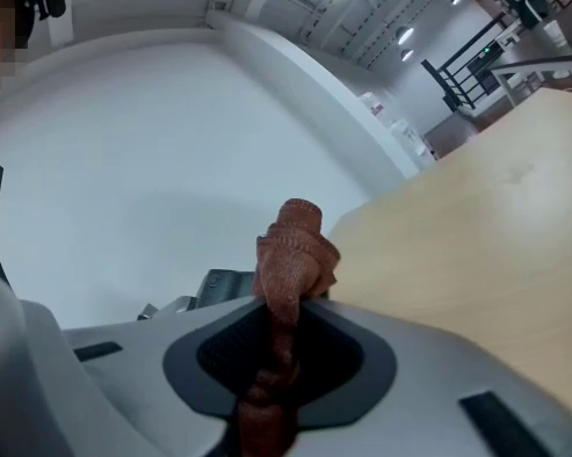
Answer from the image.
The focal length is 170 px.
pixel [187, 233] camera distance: 55.5 centimetres
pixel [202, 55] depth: 89.9 centimetres
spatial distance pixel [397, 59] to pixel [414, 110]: 151.1 centimetres
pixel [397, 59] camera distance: 292.6 centimetres
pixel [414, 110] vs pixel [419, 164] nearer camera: pixel [419, 164]
